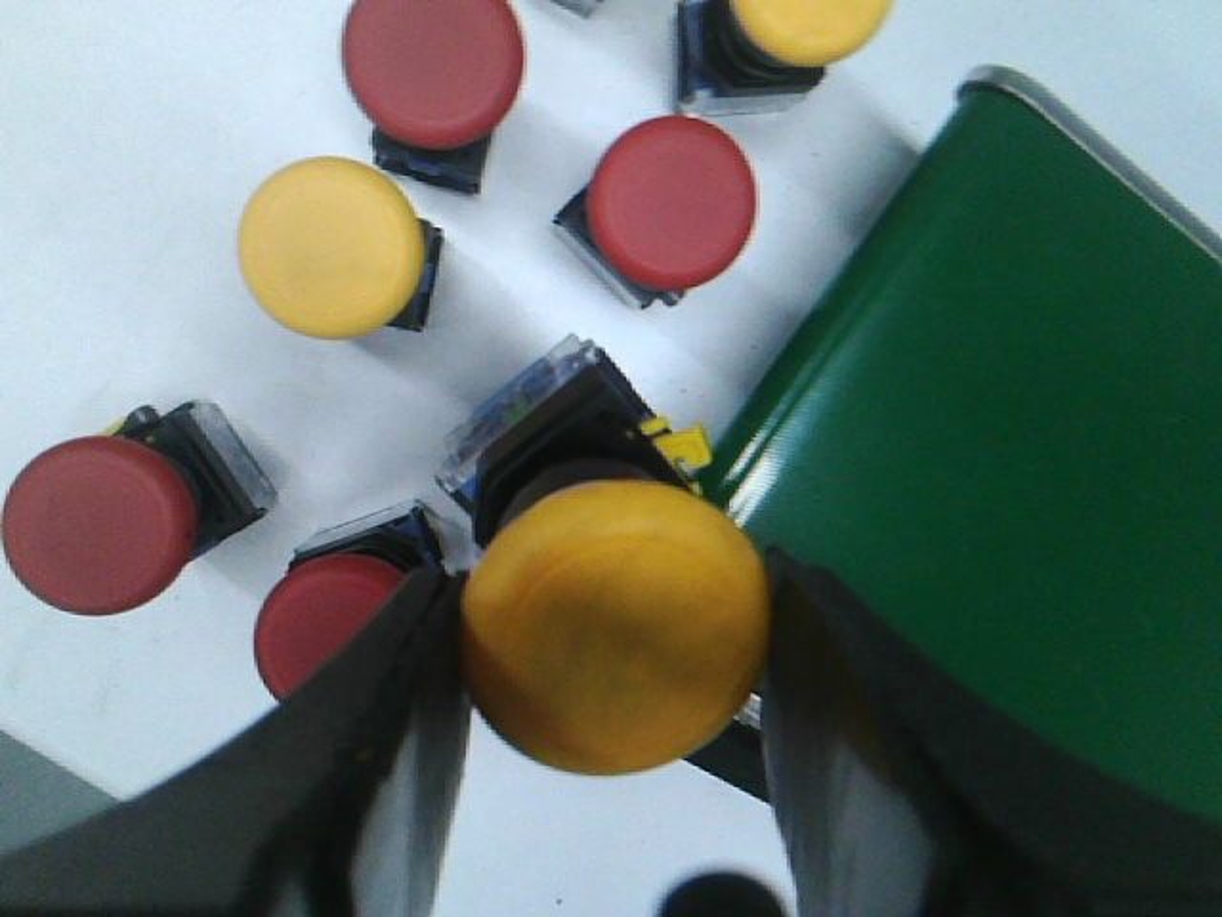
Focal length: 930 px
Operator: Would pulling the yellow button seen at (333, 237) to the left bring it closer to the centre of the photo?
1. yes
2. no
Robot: 2
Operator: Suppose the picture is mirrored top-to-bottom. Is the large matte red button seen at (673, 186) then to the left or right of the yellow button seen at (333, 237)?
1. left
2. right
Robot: 2
